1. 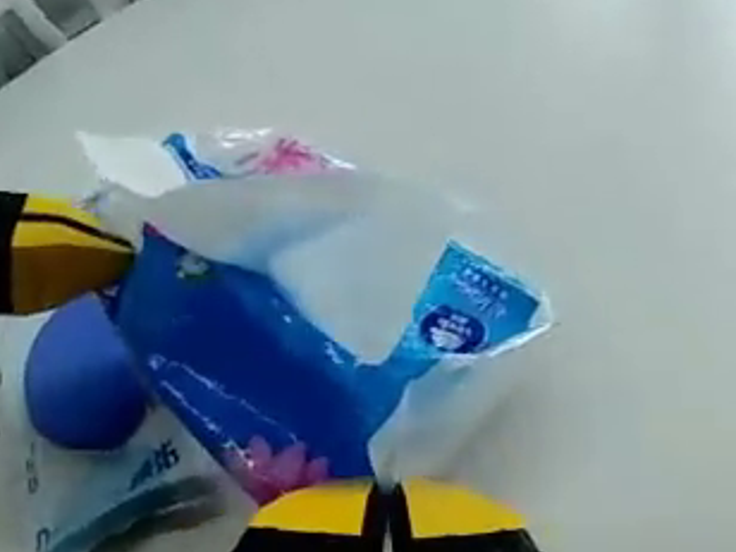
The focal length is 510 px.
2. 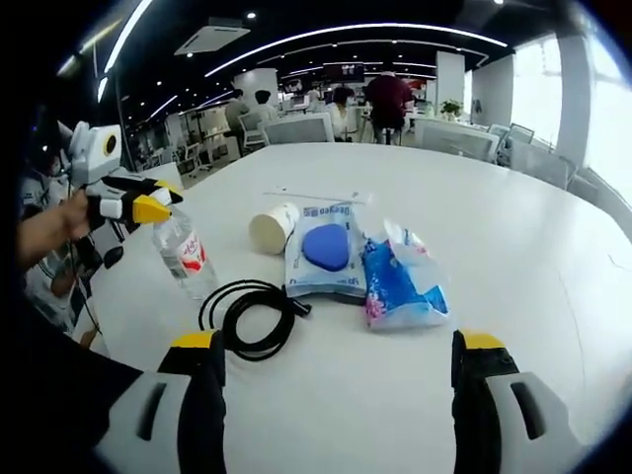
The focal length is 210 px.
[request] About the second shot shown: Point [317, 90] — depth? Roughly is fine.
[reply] 116 inches
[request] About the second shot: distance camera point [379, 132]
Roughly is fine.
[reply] 97 inches
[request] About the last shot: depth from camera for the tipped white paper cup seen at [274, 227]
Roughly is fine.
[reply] 13 inches
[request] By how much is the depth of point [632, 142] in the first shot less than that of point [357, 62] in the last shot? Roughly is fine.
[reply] 82 inches
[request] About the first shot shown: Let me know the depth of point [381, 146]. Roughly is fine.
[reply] 12 inches
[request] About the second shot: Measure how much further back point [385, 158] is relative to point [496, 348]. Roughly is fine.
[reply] 27 inches
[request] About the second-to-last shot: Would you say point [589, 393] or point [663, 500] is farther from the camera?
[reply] point [589, 393]
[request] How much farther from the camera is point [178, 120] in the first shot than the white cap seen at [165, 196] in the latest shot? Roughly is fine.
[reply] 8 inches
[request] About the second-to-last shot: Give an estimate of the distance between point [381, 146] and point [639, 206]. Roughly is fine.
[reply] 6 inches
